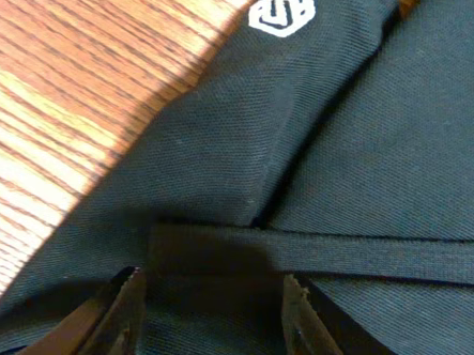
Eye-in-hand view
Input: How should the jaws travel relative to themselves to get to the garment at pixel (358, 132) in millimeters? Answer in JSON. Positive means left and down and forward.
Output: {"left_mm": -44, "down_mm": -34, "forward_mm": 28}
